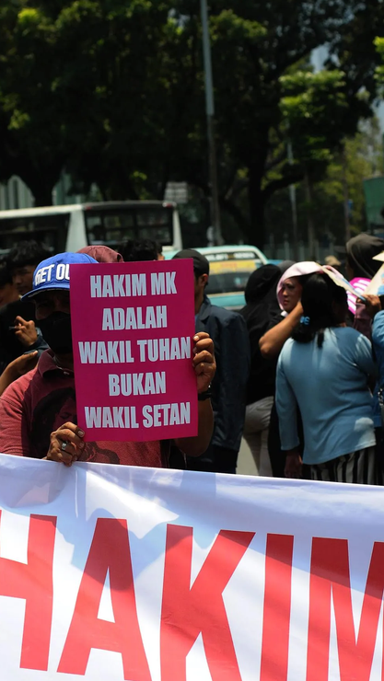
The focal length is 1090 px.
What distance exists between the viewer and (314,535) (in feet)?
9.64

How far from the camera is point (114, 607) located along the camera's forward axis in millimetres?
2885

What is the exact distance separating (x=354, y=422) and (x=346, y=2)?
1022 inches

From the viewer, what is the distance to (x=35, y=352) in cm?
389

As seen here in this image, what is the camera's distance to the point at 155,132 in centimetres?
3100

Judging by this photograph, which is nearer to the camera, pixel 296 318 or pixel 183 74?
pixel 296 318

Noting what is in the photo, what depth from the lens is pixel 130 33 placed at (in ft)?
98.2

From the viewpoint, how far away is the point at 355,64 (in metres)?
28.6

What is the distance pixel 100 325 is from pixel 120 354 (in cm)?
9

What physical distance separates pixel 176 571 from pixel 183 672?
265 mm

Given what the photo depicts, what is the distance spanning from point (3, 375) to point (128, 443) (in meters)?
1.10

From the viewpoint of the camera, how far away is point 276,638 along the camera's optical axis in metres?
2.83

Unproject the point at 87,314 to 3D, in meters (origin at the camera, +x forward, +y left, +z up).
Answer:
(2.78, 0.27, 0.07)

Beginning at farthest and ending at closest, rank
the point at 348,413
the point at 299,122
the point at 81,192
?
the point at 81,192 → the point at 299,122 → the point at 348,413

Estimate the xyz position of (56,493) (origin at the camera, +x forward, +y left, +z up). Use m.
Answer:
(3.03, 0.38, -0.43)

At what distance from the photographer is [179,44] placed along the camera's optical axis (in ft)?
102

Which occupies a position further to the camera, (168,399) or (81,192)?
(81,192)

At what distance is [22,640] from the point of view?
2.86 m

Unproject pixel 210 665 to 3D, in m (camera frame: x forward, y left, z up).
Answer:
(2.80, -0.05, -0.84)

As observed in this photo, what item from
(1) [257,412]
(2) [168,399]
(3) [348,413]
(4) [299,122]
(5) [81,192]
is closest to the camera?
(2) [168,399]

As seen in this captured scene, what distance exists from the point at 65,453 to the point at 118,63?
95.1ft

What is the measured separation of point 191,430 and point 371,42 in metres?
27.1

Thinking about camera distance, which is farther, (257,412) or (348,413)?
(257,412)
